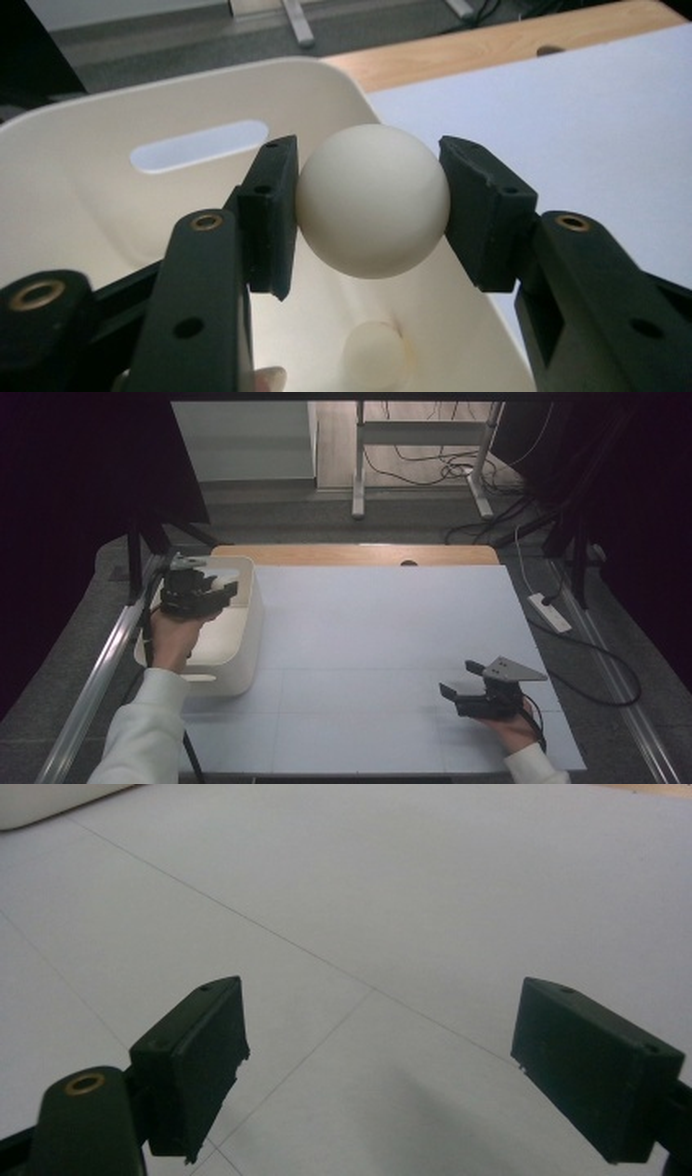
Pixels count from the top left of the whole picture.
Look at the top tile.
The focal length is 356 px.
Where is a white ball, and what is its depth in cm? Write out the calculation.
Position in the image: (372, 200)
Opposite edges: (297, 201), (449, 201)
Apparent size = 449 − 297 = 152 px
Real size ≈ 4.4 cm
Distance from the camera = focal length × real size ÷ apparent size = 356 × 4.4 ÷ 152 = 10.3 cm
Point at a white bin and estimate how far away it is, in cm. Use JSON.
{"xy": [99, 203], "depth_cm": 21.6}
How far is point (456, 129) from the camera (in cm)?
37.1
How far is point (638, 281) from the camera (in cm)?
6.1
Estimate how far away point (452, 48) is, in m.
0.49
